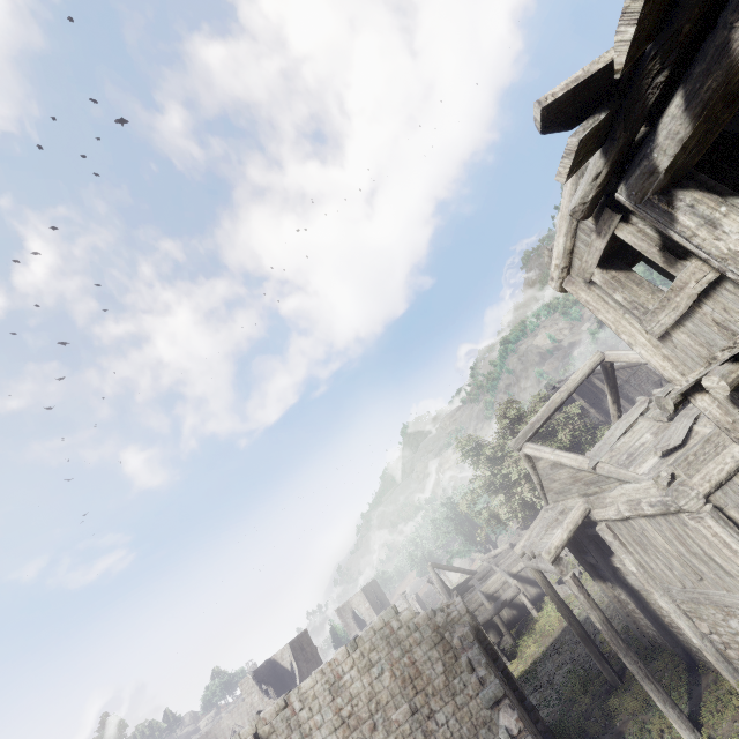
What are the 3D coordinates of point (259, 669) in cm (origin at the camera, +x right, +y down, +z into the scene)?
(-1249, 3393, 4184)

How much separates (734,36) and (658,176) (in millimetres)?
1222

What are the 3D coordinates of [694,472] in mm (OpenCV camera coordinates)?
(7395, 2351, 8406)

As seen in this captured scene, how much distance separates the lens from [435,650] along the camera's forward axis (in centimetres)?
1508

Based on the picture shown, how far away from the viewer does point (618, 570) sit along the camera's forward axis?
13.2 m

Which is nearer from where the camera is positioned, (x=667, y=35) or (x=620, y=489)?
(x=667, y=35)

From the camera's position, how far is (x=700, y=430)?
906cm

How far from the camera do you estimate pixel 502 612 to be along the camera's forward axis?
26.6 m

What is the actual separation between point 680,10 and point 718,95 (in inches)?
30.3

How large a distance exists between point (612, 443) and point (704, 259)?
7.83 m

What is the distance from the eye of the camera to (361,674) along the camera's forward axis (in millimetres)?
15086

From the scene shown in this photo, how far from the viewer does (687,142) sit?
3.65 meters

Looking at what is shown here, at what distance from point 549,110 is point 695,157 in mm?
1632

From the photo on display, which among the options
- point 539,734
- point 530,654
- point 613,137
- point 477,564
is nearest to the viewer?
point 613,137

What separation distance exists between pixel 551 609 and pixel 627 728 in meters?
12.5

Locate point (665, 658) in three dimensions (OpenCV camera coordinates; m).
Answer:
(10.61, 10.36, 13.23)

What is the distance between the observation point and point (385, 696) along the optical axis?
579 inches

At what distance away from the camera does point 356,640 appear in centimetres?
1559

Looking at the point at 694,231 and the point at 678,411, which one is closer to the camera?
the point at 694,231

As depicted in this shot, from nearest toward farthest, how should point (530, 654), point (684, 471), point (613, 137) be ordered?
point (613, 137) < point (684, 471) < point (530, 654)

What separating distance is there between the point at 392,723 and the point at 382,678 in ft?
4.65

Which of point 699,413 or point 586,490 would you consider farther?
point 586,490

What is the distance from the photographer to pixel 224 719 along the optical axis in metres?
42.2
